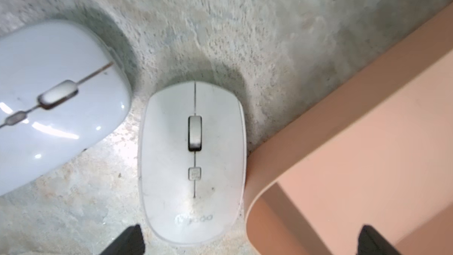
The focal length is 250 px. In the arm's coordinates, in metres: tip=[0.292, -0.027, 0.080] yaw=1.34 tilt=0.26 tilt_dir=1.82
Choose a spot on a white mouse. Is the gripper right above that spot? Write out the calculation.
White mouse: at (191, 147)
Spot straight below the gripper: (227, 156)
Offset right in the picture ≈ -0.020 m
Offset up in the picture ≈ 0.006 m
Picture right, in the arm's axes = (cos(yaw), sin(yaw)) = (cos(1.34), sin(1.34)) = (0.229, 0.973)
Picture up, in the arm's axes = (-sin(yaw), cos(yaw)) = (-0.973, 0.229)
Move = offset right × picture right + offset up × picture up = -0.020 × (0.229, 0.973) + 0.006 × (-0.973, 0.229) = (-0.010, -0.018) m
Goal = tip + move = (0.292, -0.027) + (-0.010, -0.018) = (0.282, -0.045) m
Distance to move = √((-0.010)² + (-0.018)²) = 0.021 m
Lined up (within 0.02 m)? 0.021 ≥ 0.02, so no
